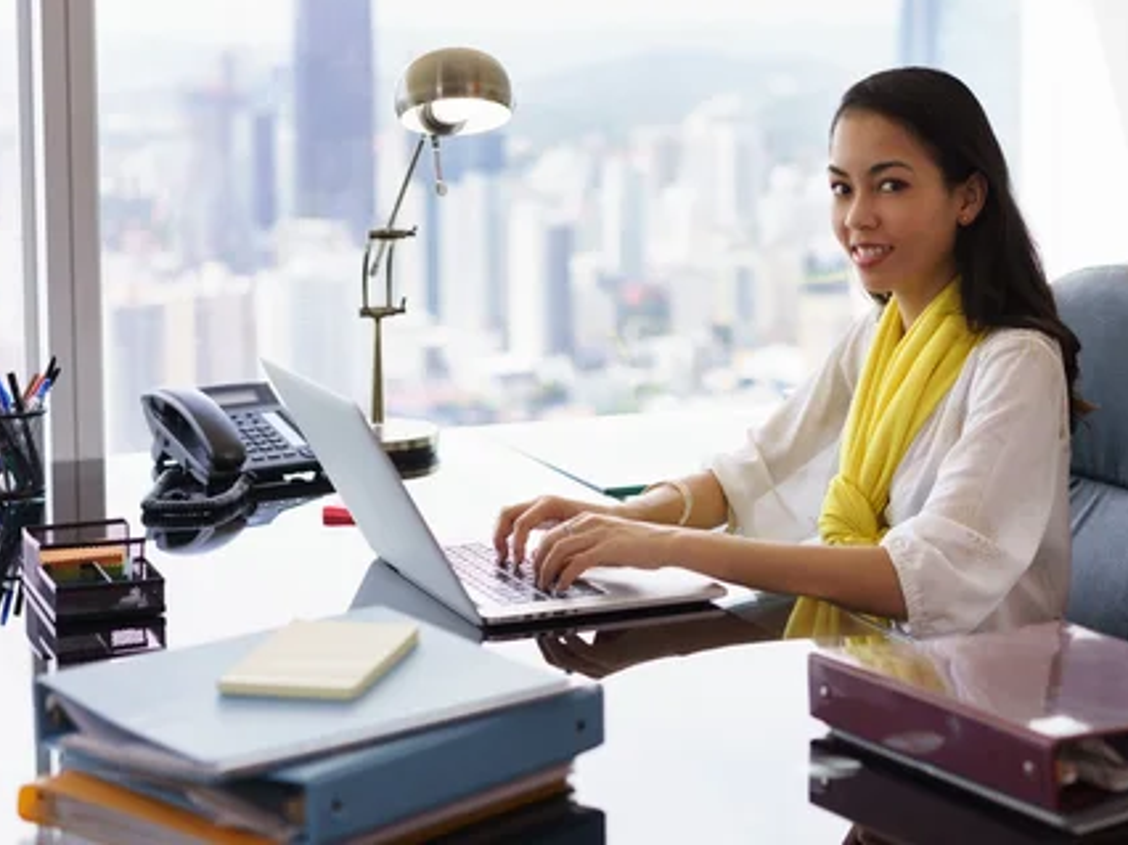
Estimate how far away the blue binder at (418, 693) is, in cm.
108.8
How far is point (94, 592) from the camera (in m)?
1.64
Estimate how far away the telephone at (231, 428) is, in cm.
234.8
